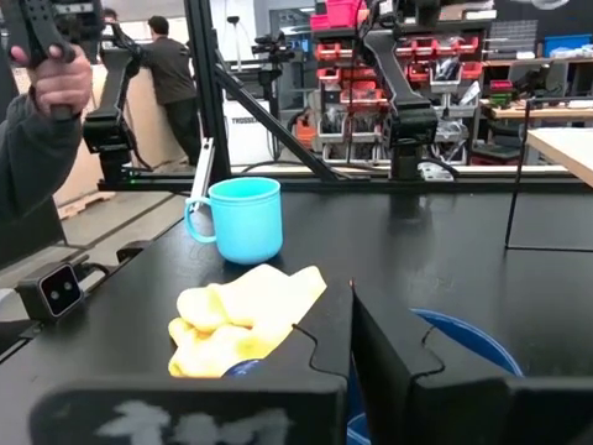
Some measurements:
(1) Along the gripper's pointing direction, how far is the fingertip plane from the mug seen at (242, 247)?
Solution: 35.2 cm
(2) Is the mug seen at (242, 247) right of the gripper or left of it?
Solution: left
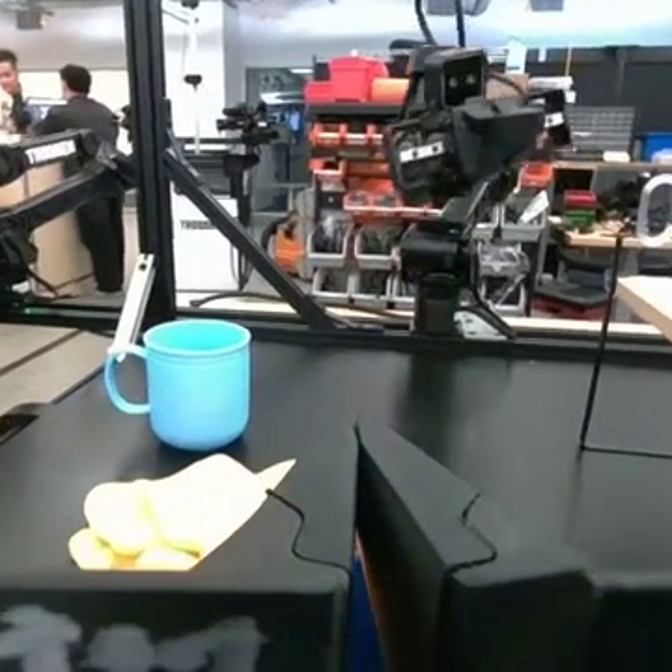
(3) Along the gripper's pointing direction, how far is the fingertip plane from the mug seen at (196, 353)?
Solution: 34.0 cm
(4) Is the mug seen at (196, 353) right of the gripper or left of it?
Solution: left
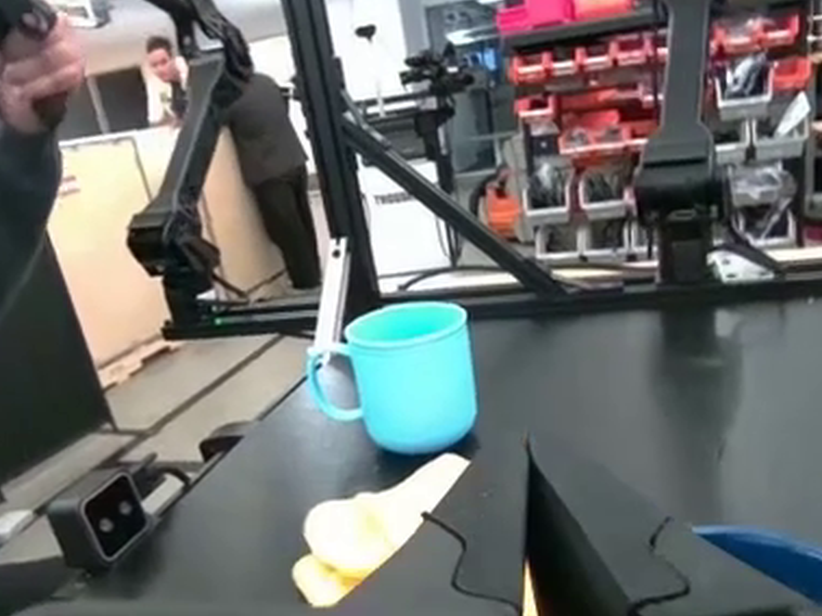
(5) Along the gripper's pointing direction, how far is the fingertip plane from the mug seen at (408, 352)?
Solution: 34.5 cm
(6) Is the mug seen at (408, 352) right of the gripper or left of it?
Solution: left
